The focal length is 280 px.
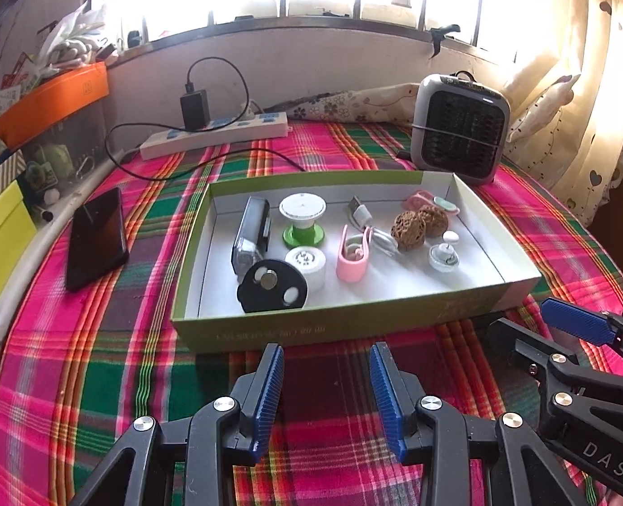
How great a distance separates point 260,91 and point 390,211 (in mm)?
400

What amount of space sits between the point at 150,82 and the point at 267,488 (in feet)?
2.098

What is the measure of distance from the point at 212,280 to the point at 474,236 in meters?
0.232

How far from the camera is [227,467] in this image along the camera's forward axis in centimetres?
5.2

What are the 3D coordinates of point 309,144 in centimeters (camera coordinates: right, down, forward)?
(-0.5, -16.2, 39.2)

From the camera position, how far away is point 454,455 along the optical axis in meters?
0.048

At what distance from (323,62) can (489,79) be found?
0.396m

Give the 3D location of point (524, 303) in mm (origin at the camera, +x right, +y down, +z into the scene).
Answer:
(173, 37, 174)

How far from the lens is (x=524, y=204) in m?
0.298

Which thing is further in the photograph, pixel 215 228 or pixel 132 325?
pixel 215 228

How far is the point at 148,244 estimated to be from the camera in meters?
0.230

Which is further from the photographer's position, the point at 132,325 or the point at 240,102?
the point at 240,102

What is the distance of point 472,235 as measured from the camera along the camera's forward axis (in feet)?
0.762

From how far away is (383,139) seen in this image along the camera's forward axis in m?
0.426

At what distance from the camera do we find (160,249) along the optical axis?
0.224m

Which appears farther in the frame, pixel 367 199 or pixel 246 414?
pixel 367 199

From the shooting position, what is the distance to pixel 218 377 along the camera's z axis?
0.141 meters

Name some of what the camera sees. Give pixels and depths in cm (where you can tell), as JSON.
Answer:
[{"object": "clear case", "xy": [250, 235]}, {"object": "white cable", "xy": [362, 213]}, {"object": "shallow green box", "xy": [281, 330], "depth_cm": 14.0}, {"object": "white-and-green spool", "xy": [302, 219], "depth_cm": 19.3}, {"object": "small white knob", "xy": [444, 255], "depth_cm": 18.8}, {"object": "small grey heater", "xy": [461, 127], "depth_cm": 26.9}]
